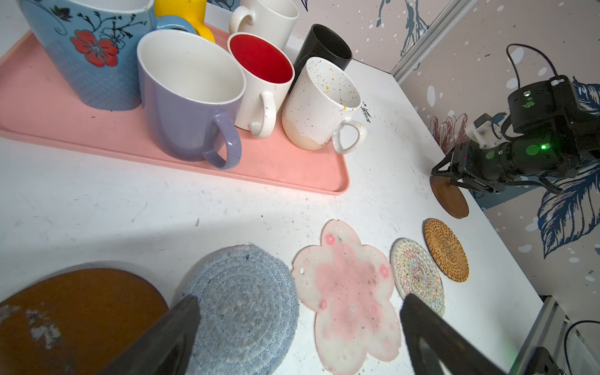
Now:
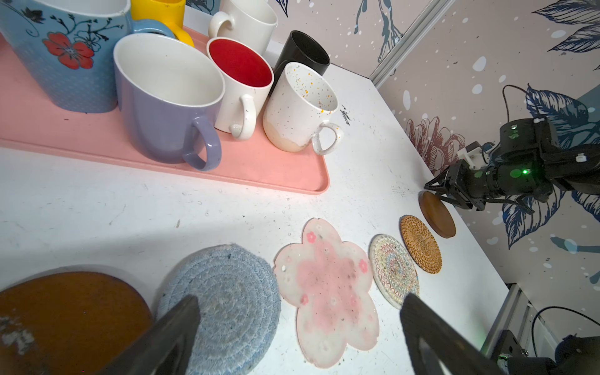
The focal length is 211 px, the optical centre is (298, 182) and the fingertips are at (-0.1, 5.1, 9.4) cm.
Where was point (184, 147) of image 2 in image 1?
[204, 145]
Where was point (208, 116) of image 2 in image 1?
[229, 114]
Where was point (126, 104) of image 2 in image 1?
[148, 102]
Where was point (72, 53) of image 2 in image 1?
[98, 51]
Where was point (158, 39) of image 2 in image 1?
[180, 35]
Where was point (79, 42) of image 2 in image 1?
[104, 39]
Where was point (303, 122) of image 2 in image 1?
[324, 119]
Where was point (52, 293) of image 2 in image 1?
[77, 289]
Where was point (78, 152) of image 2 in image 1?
[104, 149]
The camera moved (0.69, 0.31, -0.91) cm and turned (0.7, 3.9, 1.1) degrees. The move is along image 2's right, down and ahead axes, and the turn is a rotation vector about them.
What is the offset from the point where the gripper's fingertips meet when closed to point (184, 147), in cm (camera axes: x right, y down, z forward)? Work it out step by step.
In image 1: (204, 145)
Lens distortion: small
Corrected for the turn = (204, 145) rotated by (-0.7, -3.9, -1.1) degrees = (186, 148)
Shift in x = 186 - 184 = 2 px, too small to triangulate
Depth by eye ~ 21.4 cm
Right of the camera ~ -11.6 cm
Down from the camera ~ -3.3 cm
From the fingertips = (right, down, depth) - fingertips = (-11.6, -3.3, 21.4) - (-0.1, 5.1, 9.4) = (-11.5, -8.4, 12.0) cm
Between the fingers? no
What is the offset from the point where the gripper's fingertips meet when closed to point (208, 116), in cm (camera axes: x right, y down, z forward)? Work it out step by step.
In image 1: (229, 114)
Lens distortion: small
Corrected for the turn = (229, 114) rotated by (-0.7, -3.9, -1.1) degrees = (212, 117)
Shift in x = 212 - 208 = 4 px, too small to triangulate
Depth by eye ~ 19.7 cm
Right of the camera ~ -8.4 cm
Down from the camera ~ -5.8 cm
From the fingertips = (right, down, depth) - fingertips = (-8.4, -5.8, 19.7) - (-0.1, 5.1, 9.4) = (-8.3, -10.9, 10.3) cm
Between the fingers? no
